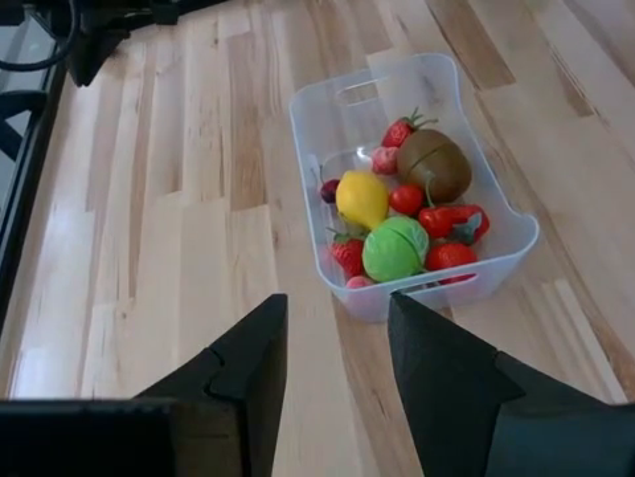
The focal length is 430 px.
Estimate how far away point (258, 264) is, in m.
0.38
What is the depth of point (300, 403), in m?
0.31
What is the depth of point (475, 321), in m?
0.31
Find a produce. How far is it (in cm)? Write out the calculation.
Location: (401, 223)
Opposite edges: (363, 254), (429, 240)
Size in the image = sqrt((429 - 363)^2 + (254 - 240)^2) = 67 px
Physical size: about 4.8 cm
Depth = focal length * physical size / size in the image = 430 * 4.8 / 67 = 30.8 cm
